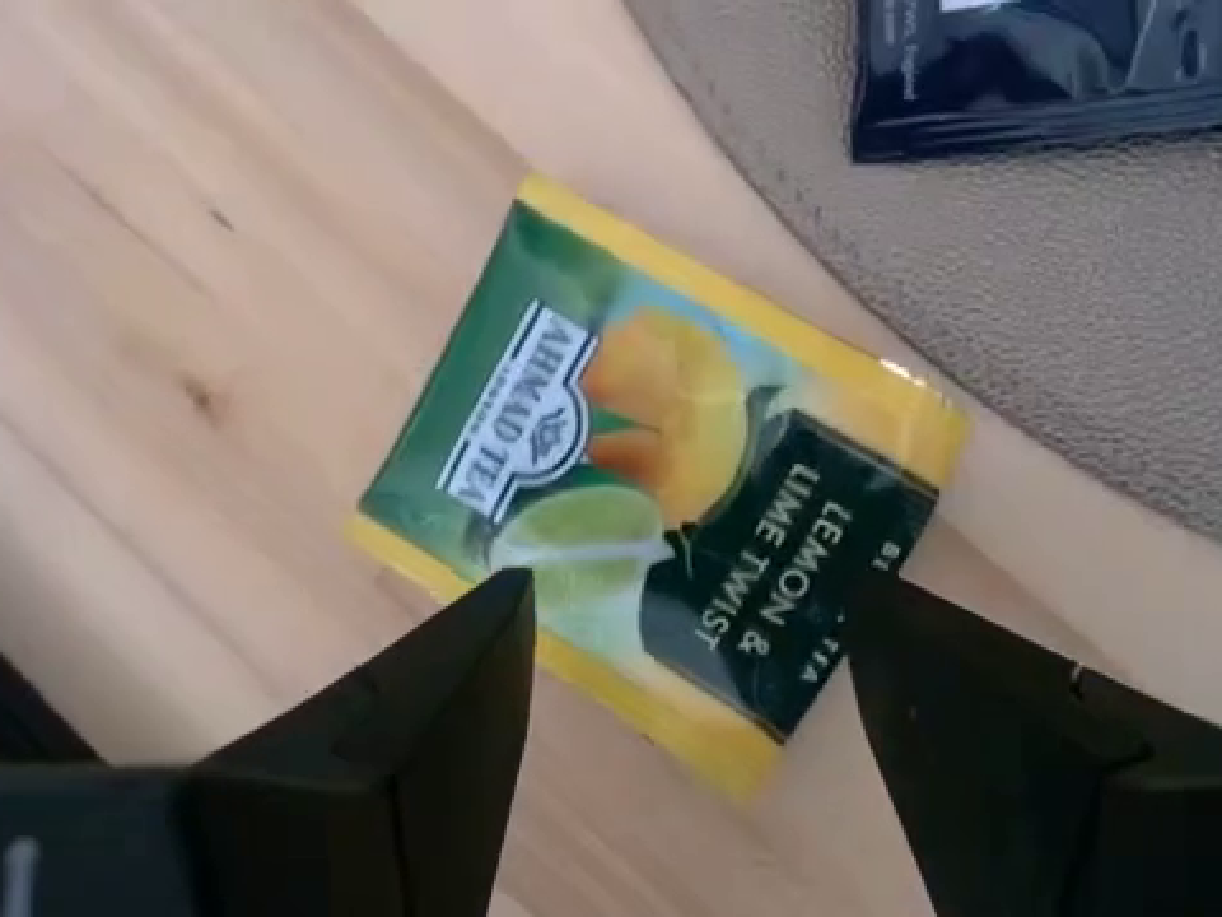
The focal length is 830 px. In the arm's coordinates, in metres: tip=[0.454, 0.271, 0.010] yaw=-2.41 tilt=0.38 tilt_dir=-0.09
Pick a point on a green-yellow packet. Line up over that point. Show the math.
Green-yellow packet: at (653, 477)
Where the gripper would land: (711, 589)
Error right in the picture ≈ -0.009 m
Error up in the picture ≈ 0.016 m
Picture right, in the arm's axes = (cos(yaw), sin(yaw)) = (cos(-2.41), sin(-2.41)) = (-0.744, -0.668)
Picture up, in the arm's axes = (-sin(yaw), cos(yaw)) = (0.668, -0.744)
Move = error right × picture right + error up × picture up = -0.009 × (-0.744, -0.668) + 0.016 × (0.668, -0.744) = (0.017, -0.006) m
New position = tip + move = (0.454, 0.271) + (0.017, -0.006) = (0.471, 0.265) m
Length of the move = √(0.017² + (-0.006)²) = 0.018 m
Lined up to begin with (within 0.02 m)? 0.018 < 0.02, so yes
